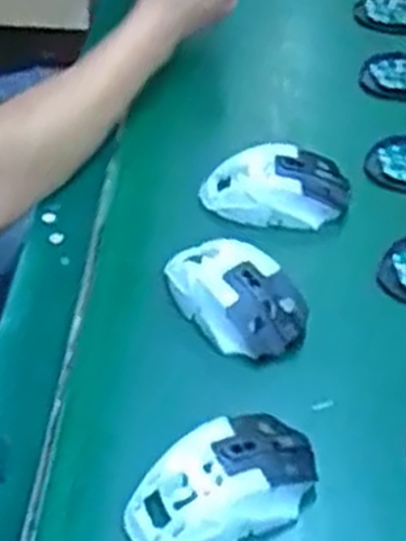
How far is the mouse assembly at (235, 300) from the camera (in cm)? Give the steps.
Edge pixels: (189, 247), (291, 352)
Actual size ≈ 10.4 cm
Size in pixels = √((291 - 189)² + (352 - 247)²) = 146 px
Focal length ≈ 990 px
Distance = focal length × actual size / size in pixels = 990 × 10.4 / 146 = 70.5 cm
